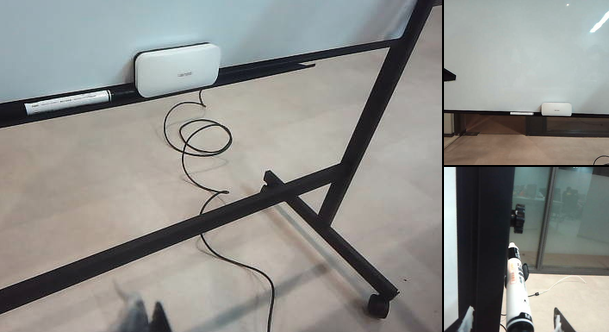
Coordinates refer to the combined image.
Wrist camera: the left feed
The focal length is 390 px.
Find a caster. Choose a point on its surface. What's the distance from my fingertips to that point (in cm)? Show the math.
Where the fingertips would meet: at (146, 316), depth ≈ 9.5 cm
Caster: at (377, 303), depth ≈ 104.6 cm
Forward = object depth − fingertip depth = 104.6 − 9.5 = 95.1 cm
Right of the fingertips ≈ 52.2 cm
Down from the fingertips ≈ 34.6 cm
Distance = √(forward² + right² + down²) = √(95.1² + 52.2² + 34.6²) = 113.9 cm
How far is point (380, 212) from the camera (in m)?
1.39
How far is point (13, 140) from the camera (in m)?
1.54
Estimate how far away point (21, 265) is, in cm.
109.8
